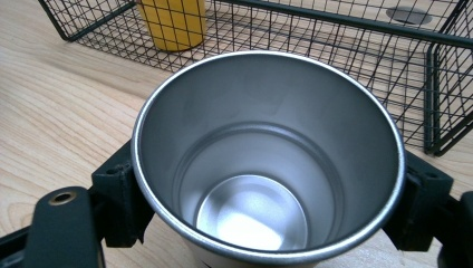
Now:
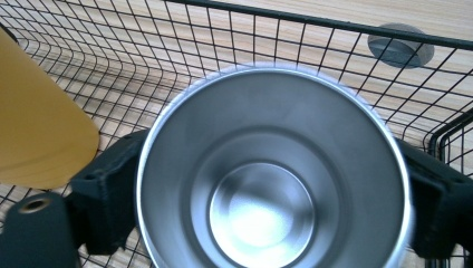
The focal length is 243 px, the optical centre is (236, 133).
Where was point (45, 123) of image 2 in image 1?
out of view
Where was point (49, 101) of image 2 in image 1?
out of view
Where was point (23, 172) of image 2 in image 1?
[176, 18]
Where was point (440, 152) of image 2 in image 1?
[434, 56]
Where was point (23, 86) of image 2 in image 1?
out of view
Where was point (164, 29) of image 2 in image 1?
out of view
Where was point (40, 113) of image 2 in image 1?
out of view
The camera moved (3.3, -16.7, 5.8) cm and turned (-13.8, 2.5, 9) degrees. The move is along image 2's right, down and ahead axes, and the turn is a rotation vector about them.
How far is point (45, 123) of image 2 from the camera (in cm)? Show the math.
In image 1: out of view, so can't triangulate
Depth ~ 12.6 cm
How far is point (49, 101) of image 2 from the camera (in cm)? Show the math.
In image 1: out of view, so can't triangulate
Depth ~ 12.9 cm
